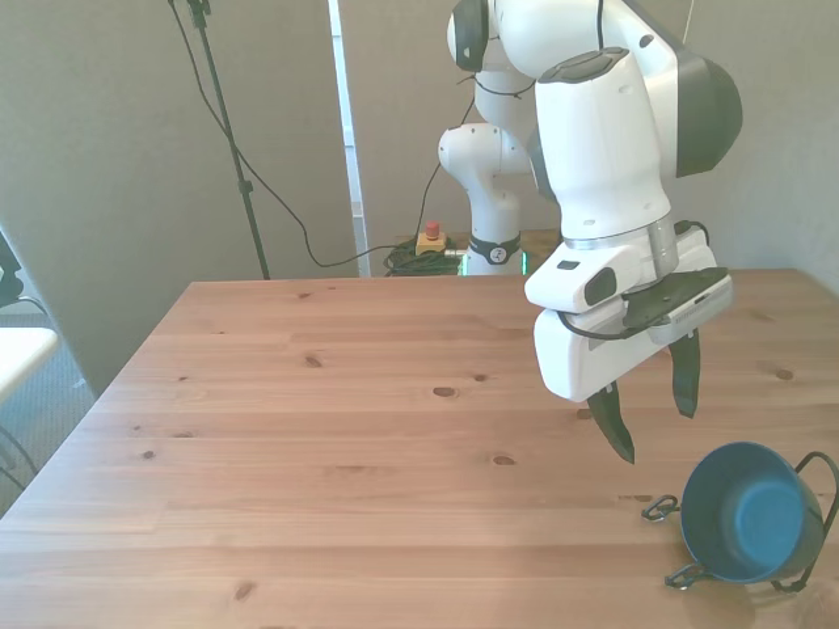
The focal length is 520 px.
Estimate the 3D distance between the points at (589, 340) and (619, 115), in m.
0.174
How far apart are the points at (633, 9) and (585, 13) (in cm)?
4.9
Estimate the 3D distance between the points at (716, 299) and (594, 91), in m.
0.241
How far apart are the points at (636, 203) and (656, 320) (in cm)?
11.6
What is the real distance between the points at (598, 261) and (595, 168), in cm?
7.1
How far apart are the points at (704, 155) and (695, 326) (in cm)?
15.6
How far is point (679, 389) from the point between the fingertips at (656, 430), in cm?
4.7
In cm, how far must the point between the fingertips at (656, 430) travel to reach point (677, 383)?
5.1
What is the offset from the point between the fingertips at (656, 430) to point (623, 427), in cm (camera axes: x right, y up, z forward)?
-4.6, 1.1, -3.6
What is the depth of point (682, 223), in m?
0.471
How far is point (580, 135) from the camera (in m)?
0.382
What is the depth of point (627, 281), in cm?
40.7
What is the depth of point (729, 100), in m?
0.432
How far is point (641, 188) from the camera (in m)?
0.393
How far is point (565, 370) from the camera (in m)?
0.417
